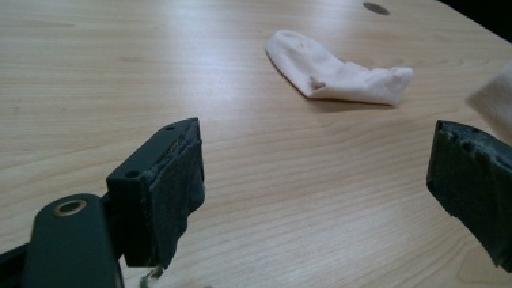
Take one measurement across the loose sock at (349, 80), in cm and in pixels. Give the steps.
Physical size: about 13.2 cm
Endpoints: (267, 54), (400, 96)
Size in the image = sqrt((400 - 267)^2 + (96 - 54)^2) = 139 px
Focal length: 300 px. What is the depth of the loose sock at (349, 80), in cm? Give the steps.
Distance from the camera = focal length * physical size / size in the image = 300 * 13.2 / 139 = 28.5 cm
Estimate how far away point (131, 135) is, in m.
0.179
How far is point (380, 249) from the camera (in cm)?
16.5
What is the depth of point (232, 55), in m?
0.275
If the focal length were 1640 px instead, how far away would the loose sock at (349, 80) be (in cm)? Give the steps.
Distance from the camera = focal length * physical size / size in the image = 1640 * 13.2 / 139 = 155.7 cm
